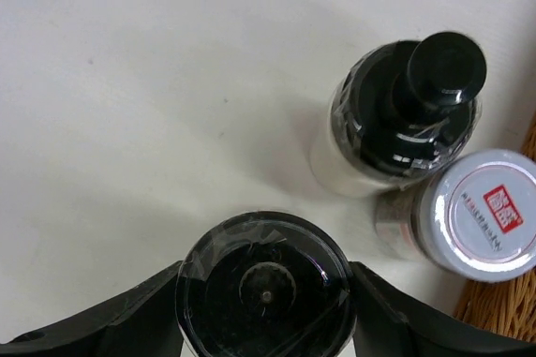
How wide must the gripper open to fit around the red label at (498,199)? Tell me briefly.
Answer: A grasp on the red label at (498,199) requires a jaw opening of about 1.1 cm.
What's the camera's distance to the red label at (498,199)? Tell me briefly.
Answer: The estimated depth of the red label at (498,199) from the camera is 16.6 cm.
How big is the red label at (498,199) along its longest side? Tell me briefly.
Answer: The longest side of the red label at (498,199) is approximately 2.0 cm.
